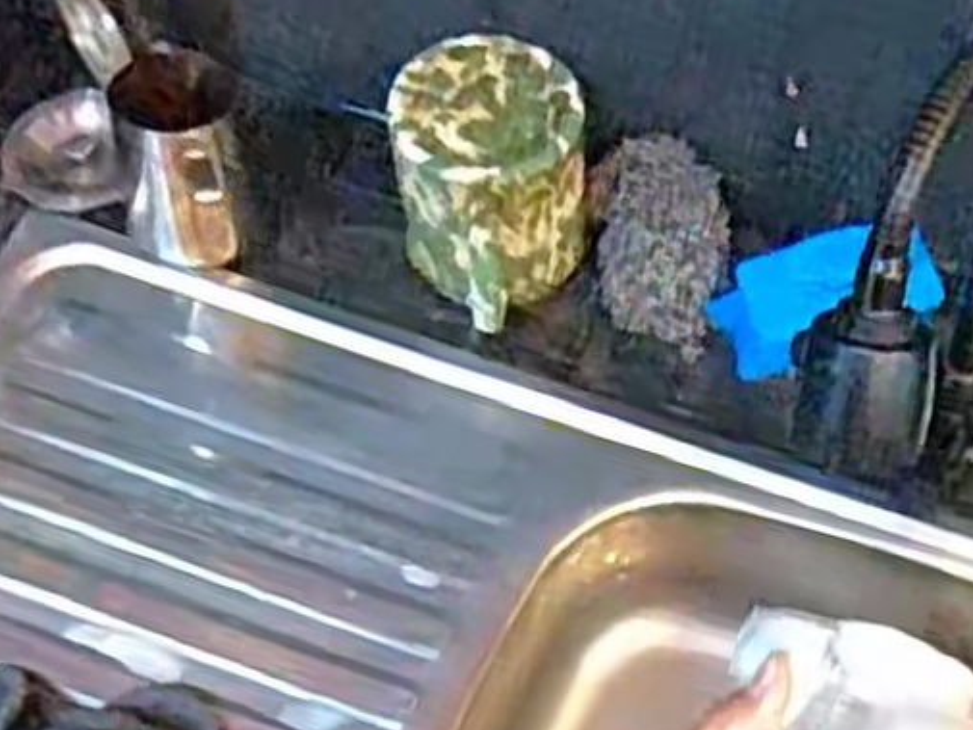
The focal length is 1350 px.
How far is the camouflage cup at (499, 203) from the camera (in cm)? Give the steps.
Edge pixels: (455, 36), (499, 333)
Real size: about 16.1 cm
Apparent size = sqrt((499 - 455)^2 + (333 - 36)^2) = 300 px
Distance from the camera = focal length * real size / apparent size = 1350 * 16.1 / 300 = 72.5 cm
